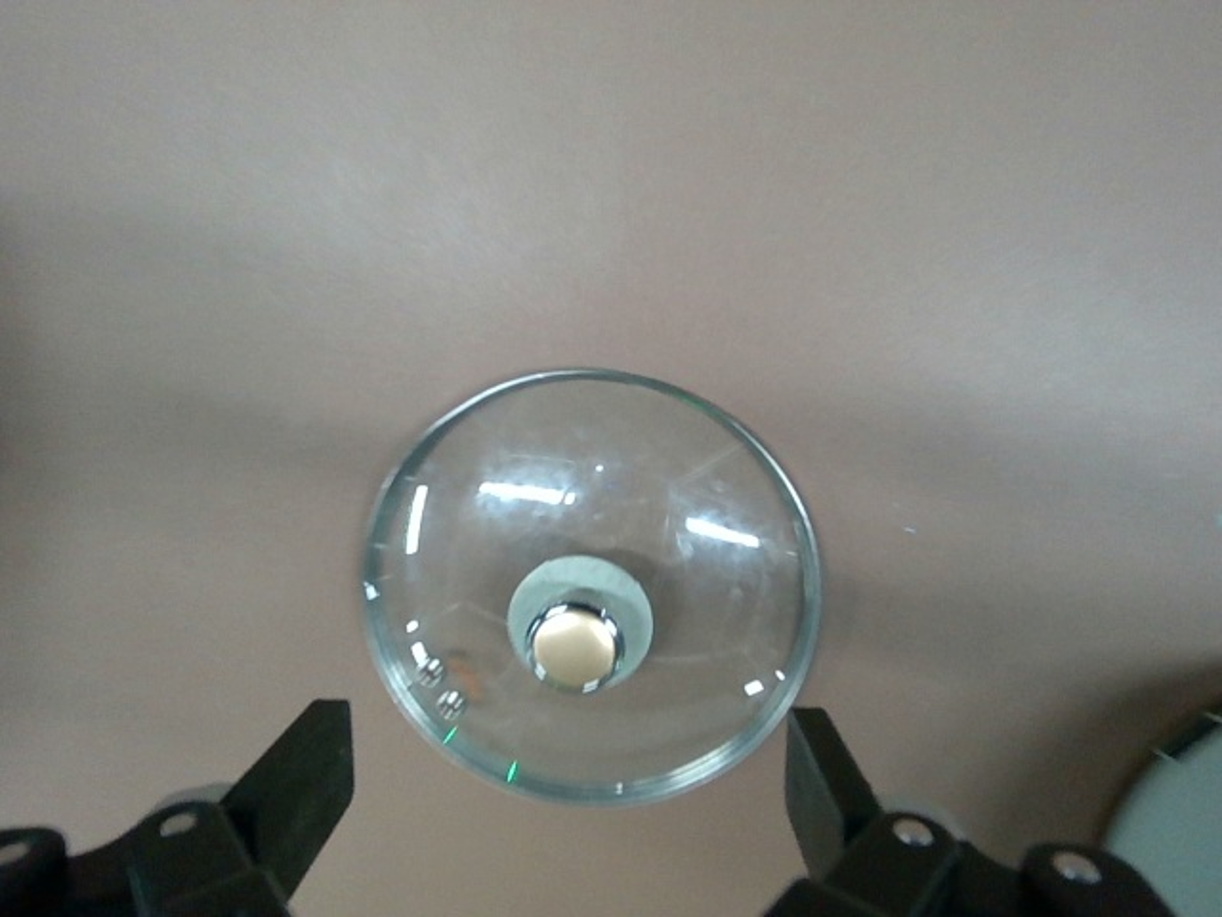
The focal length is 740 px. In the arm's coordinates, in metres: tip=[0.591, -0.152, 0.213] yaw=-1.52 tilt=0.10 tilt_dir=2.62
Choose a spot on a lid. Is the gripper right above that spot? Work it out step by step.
Lid: at (592, 574)
Going straight down, the gripper lands at: (620, 514)
Error right in the image ≈ -0.012 m
Error up in the image ≈ -0.021 m
Image right, in the arm's axes = (cos(yaw), sin(yaw)) = (cos(-1.52), sin(-1.52)) = (0.051, -0.999)
Image up, in the arm's axes = (-sin(yaw), cos(yaw)) = (0.999, 0.051)
Move = error right × image right + error up × image up = -0.012 × (0.051, -0.999) + (-0.021) × (0.999, 0.051) = (-0.022, 0.011) m
New position = tip + move = (0.591, -0.152) + (-0.022, 0.011) = (0.569, -0.141) m
Distance to move = √((-0.022)² + 0.011²) = 0.025 m
Lined up (within 0.02 m)? 0.025 ≥ 0.02, so no
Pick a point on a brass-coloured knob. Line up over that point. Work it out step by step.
Brass-coloured knob: at (581, 644)
Going straight down, the gripper lands at: (620, 514)
Error right in the image ≈ -0.016 m
Error up in the image ≈ -0.048 m
Image right, in the arm's axes = (cos(yaw), sin(yaw)) = (cos(-1.52), sin(-1.52)) = (0.051, -0.999)
Image up, in the arm's axes = (-sin(yaw), cos(yaw)) = (0.999, 0.051)
Move = error right × image right + error up × image up = -0.016 × (0.051, -0.999) + (-0.048) × (0.999, 0.051) = (-0.049, 0.014) m
New position = tip + move = (0.591, -0.152) + (-0.049, 0.014) = (0.542, -0.138) m
Distance to move = √((-0.049)² + 0.014²) = 0.051 m
Lined up before the move (within 0.02 m)? 0.051 ≥ 0.02, so no
